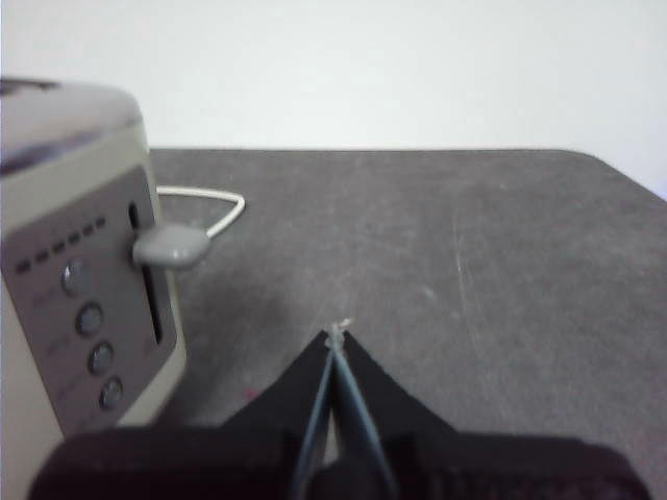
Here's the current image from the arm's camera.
From the viewpoint of this photo, point (388,186) is 59.7 cm away.
Seen from the camera, point (40,84) lies at a depth of 21.9 cm.
The distance between the lens and point (475,388) is 30.2 cm.
Comparing point (397,152) and point (88,364), the smaller distance from the camera belongs to point (88,364).
Point (119,243) is at a depth of 20.1 cm.
The straight-line distance between point (40,84) and point (88,364) is 13.2 cm.
